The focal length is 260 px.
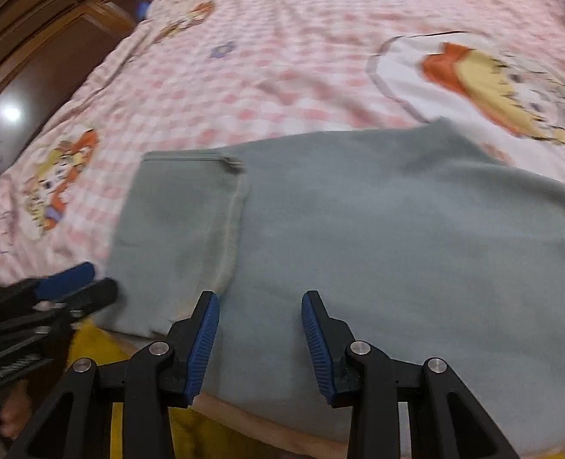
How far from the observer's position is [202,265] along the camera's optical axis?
165mm

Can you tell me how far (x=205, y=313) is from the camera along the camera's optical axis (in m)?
0.099

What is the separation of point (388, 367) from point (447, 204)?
0.118 m

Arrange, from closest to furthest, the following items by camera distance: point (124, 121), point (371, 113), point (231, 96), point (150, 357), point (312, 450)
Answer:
point (150, 357) < point (312, 450) < point (371, 113) < point (231, 96) < point (124, 121)

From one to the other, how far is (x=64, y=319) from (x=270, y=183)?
166mm

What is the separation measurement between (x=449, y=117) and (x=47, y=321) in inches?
12.54

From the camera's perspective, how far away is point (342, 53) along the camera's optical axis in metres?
0.282

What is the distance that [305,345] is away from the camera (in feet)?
0.439

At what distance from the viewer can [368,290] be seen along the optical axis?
0.446ft

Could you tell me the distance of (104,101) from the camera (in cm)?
43.8

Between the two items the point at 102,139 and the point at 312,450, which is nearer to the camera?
the point at 312,450

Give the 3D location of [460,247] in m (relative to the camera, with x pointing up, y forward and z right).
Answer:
(-0.010, 0.128, 0.104)

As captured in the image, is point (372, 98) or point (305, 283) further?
point (372, 98)

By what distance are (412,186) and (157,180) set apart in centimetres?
19.1

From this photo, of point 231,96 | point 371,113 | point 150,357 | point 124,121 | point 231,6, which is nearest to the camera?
point 150,357

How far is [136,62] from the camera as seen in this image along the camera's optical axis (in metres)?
0.510

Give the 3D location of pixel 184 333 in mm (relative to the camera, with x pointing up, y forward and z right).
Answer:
(-38, 85, -35)

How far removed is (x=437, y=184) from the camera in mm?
152

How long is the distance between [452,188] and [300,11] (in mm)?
454

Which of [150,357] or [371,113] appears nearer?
[150,357]

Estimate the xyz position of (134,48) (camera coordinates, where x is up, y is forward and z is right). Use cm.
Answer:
(55.2, 56.3, -43.2)

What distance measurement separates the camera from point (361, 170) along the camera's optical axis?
17.5 cm

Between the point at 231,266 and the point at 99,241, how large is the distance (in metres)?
0.173
